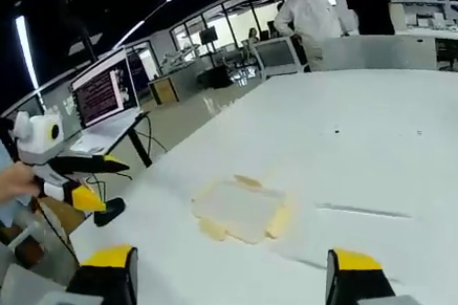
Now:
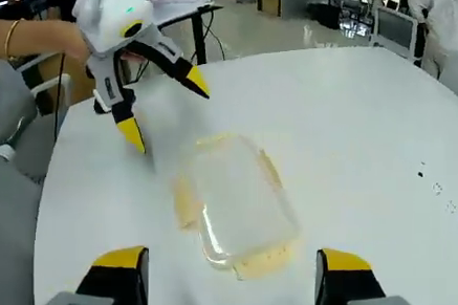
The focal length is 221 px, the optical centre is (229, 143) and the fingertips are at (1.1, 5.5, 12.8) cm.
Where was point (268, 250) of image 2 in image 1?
[276, 216]
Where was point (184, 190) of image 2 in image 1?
[211, 225]
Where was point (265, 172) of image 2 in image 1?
[246, 187]
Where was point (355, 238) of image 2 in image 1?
[333, 188]
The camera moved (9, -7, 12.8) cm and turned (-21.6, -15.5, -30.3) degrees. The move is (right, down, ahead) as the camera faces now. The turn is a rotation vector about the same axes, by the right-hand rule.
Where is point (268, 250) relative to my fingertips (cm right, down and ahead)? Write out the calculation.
In image 1: (276, 216)
Lens distortion: significant, but it mostly cancels in the depth
With the camera's turn undone = (276, 216) rotated by (21.6, 15.5, 30.3) degrees = (312, 165)
Parallax in y = 165 - 250 = -85 px
Pixels from centre = 165 - 143 = 22 px
Depth = (focal length × move down - pixels from centre × move ahead) / parallax = (221 × (-7) - 22 × 12.8) / (-85) = (-1547 - 281.6) / (-85) = -1828.6 / (-85) = 21.5 cm
Right of the camera ≈ 4.2 cm
Down from the camera ≈ 11.4 cm
From the fingertips = (right, down, depth) - fingertips = (4.2, 11.4, 21.5) - (1.1, 5.5, 12.8) = (3.1, 5.9, 8.7) cm
Is that point where the fingertips would close? no
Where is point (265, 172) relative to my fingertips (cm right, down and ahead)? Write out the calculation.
In image 1: (246, 187)
Lens distortion: small
With the camera's turn undone = (246, 187) rotated by (21.6, 15.5, 30.3) degrees = (302, 125)
Parallax in y = 125 - 172 = -47 px
Pixels from centre = 125 - 143 = -18 px
Depth = (focal length × move down - pixels from centre × move ahead) / parallax = (221 × (-7) - (-18) × 12.8) / (-47) = (-1547 - (-230.4)) / (-47) = -1316.6 / (-47) = 28.0 cm
Right of the camera = (x - centre x) × depth / focal length = (265 - 229) × 28.0 / 221 = 4.6 cm
Down from the camera = (y - centre y) × depth / focal length = (172 - 143) × 28.0 / 221 = 3.7 cm
From the fingertips = (right, down, depth) - fingertips = (4.6, 3.7, 28.0) - (1.1, 5.5, 12.8) = (3.5, -1.8, 15.2) cm
Is that point where the fingertips would close? no
